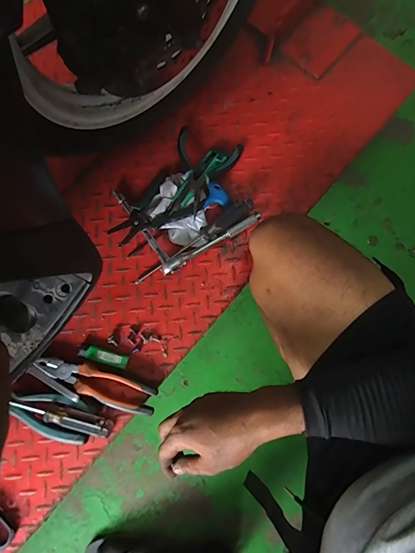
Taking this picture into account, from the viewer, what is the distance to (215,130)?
2.105 feet

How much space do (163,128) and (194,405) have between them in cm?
49.6

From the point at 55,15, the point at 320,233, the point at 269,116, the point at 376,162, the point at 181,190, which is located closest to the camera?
the point at 55,15

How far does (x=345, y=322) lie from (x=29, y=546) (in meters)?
0.705

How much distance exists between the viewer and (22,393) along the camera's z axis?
0.545 m

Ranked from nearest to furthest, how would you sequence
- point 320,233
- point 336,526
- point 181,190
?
point 336,526
point 320,233
point 181,190

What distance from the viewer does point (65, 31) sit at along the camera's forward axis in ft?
0.951

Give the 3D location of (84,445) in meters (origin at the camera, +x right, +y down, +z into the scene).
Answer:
(-0.193, 0.266, 0.546)

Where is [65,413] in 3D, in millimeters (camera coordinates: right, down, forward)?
(-217, 209, 531)

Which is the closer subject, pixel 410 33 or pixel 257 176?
pixel 257 176

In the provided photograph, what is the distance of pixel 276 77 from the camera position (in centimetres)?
67.3

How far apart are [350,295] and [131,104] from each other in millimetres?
449

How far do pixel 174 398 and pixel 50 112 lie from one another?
540 millimetres

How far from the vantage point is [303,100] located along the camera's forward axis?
65.9 centimetres

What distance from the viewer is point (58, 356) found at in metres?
0.554

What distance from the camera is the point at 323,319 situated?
0.435 meters

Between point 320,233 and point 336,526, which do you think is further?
point 320,233

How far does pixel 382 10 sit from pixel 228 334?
3.111ft

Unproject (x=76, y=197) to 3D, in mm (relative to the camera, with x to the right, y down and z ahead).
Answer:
(-235, -142, 624)

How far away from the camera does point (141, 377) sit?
1.839 feet

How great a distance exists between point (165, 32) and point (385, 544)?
0.518 metres

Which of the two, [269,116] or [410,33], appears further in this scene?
[410,33]

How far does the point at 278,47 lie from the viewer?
2.184 ft
